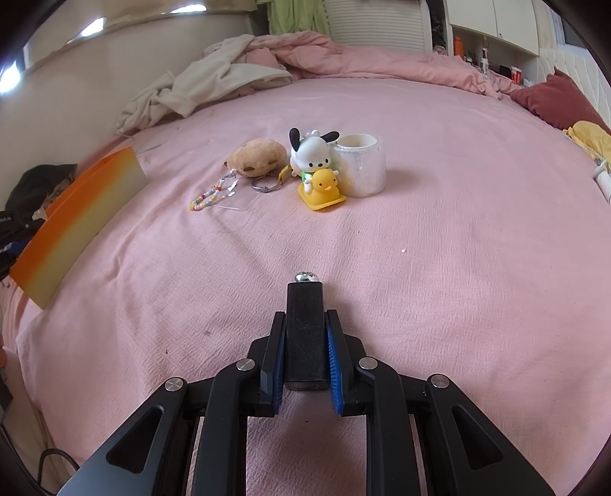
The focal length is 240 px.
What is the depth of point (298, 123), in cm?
31.5
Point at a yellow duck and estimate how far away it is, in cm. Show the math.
Position in the image: (325, 193)
Opposite edges: (312, 174), (327, 206)
Apparent span = sqrt((327 - 312)**2 + (206 - 174)**2) = 35 px
Actual span ~ 2.5 cm
Depth = focal length * actual span / apparent span = 240 * 2.5 / 35 = 17.1 cm
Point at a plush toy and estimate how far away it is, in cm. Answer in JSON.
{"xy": [257, 157], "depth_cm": 18.4}
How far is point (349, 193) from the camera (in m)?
0.17
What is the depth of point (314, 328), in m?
0.09
